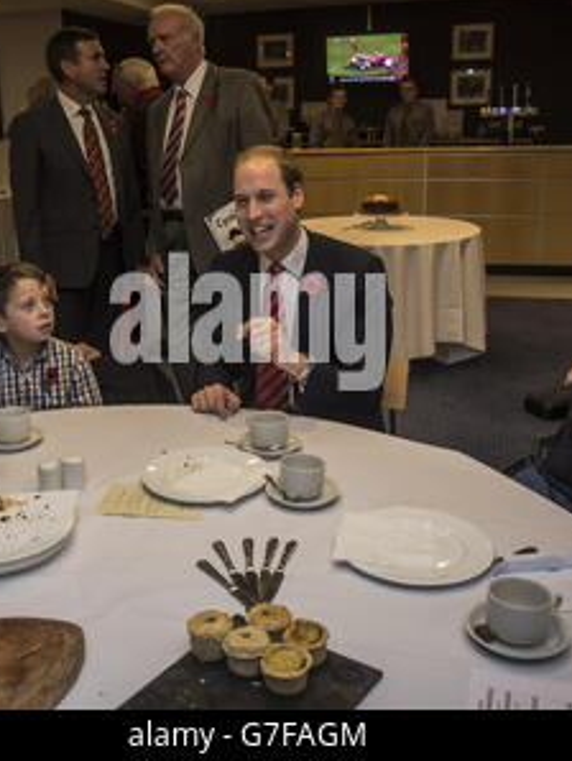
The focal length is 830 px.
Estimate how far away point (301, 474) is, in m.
1.463
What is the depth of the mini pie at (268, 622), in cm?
105.7
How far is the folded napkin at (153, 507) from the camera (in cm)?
148.5
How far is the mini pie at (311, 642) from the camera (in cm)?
102.6
